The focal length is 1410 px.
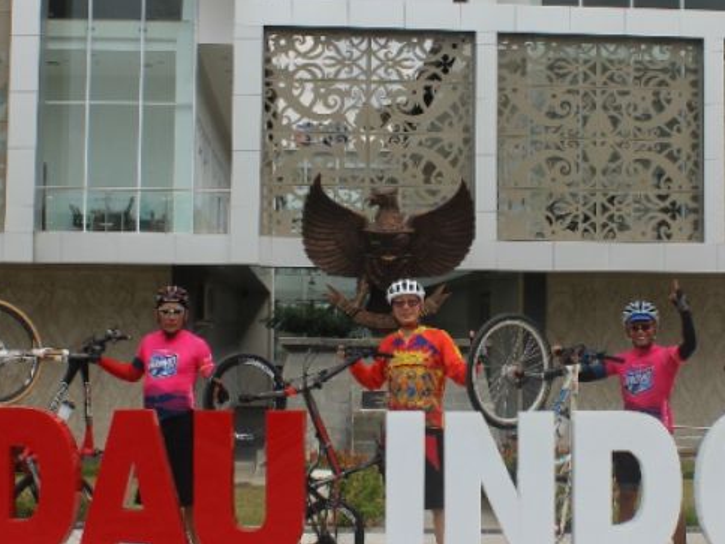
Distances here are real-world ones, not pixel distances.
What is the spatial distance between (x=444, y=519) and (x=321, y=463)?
1817 mm

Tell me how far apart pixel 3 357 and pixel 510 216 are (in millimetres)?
14765

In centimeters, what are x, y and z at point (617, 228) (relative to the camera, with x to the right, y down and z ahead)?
(458, -78, 2515)

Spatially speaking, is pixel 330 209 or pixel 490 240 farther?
pixel 490 240

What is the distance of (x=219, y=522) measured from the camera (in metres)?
10.1

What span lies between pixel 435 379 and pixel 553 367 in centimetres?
154

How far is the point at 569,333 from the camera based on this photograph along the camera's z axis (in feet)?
94.0

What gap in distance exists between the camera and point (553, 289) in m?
28.5

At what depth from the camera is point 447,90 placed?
82.2 ft

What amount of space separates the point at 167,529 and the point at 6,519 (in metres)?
1.22

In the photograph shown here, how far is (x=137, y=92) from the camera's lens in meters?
26.1

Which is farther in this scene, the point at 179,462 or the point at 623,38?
the point at 623,38

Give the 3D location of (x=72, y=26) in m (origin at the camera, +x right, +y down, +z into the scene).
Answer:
(-5.33, -4.53, 26.14)

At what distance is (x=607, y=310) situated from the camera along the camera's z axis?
2878 cm

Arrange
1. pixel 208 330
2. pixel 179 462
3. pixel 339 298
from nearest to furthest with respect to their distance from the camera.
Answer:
pixel 179 462
pixel 339 298
pixel 208 330

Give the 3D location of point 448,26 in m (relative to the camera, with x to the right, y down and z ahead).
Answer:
(1.53, -4.35, 24.94)

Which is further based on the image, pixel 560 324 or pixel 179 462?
pixel 560 324

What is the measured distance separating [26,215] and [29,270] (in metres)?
3.15

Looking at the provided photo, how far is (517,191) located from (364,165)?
2772 millimetres

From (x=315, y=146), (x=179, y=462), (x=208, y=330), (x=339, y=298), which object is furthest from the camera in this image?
(x=208, y=330)

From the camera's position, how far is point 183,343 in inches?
429

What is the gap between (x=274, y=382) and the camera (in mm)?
11223

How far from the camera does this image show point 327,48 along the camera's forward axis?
24.8 metres
